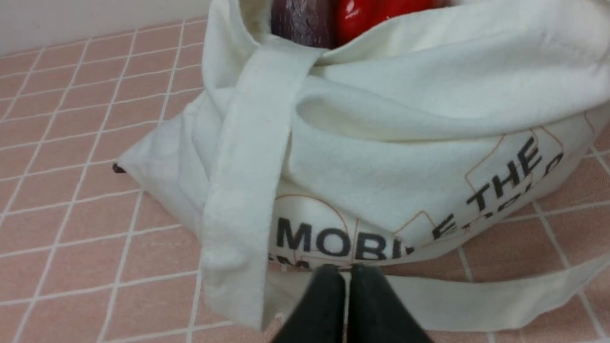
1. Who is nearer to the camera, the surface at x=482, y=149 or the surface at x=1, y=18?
the surface at x=482, y=149
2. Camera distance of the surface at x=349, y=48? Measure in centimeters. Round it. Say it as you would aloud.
twenty centimetres
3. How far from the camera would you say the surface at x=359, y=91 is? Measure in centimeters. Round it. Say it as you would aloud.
seventeen centimetres
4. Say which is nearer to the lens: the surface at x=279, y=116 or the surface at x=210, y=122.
the surface at x=279, y=116
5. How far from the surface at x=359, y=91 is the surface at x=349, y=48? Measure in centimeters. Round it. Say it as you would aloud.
three centimetres
